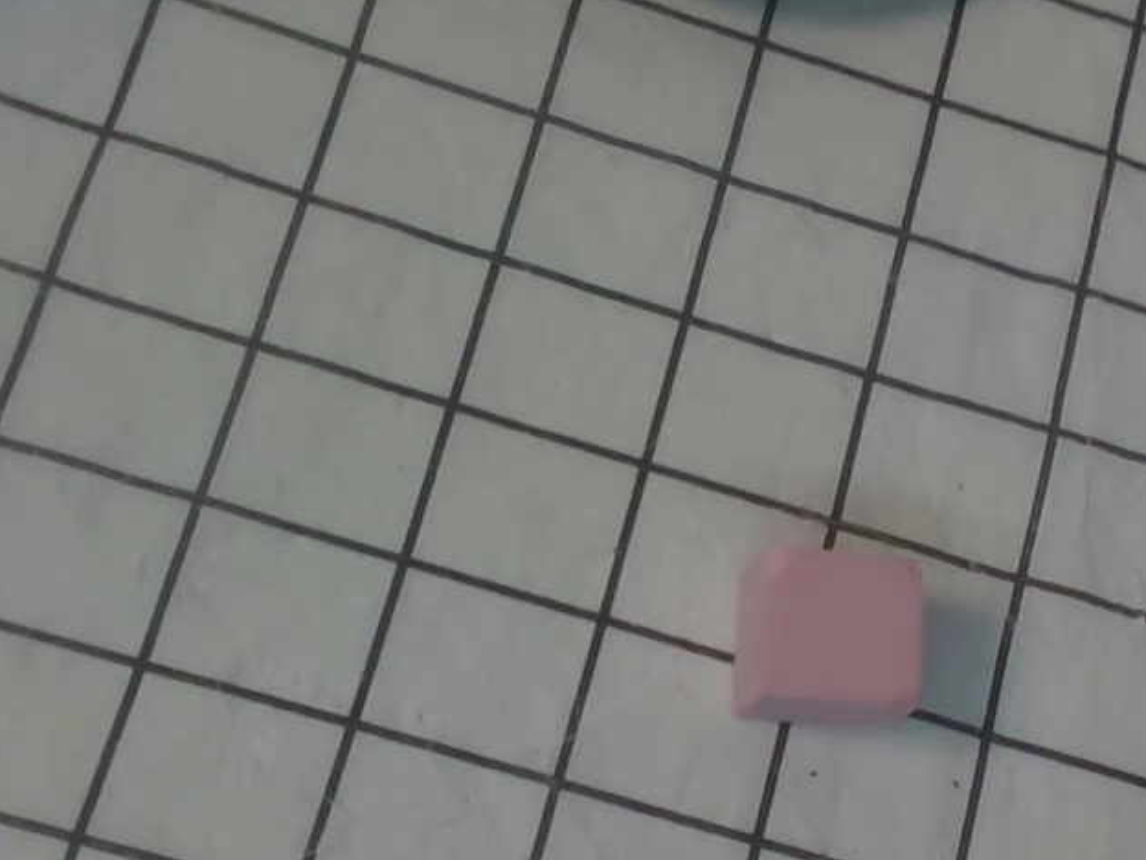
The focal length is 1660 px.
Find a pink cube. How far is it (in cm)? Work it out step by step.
Pixel: (829, 605)
Endpoints: (825, 723), (831, 552)
Size in pixels = sqrt((831 - 825)**2 + (723 - 552)**2) = 171 px
True size ~ 3.7 cm
Distance from the camera = focal length * true size / size in pixels = 1660 * 3.7 / 171 = 35.9 cm
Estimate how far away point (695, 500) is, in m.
0.40
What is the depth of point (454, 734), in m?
0.38
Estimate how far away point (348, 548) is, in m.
0.39
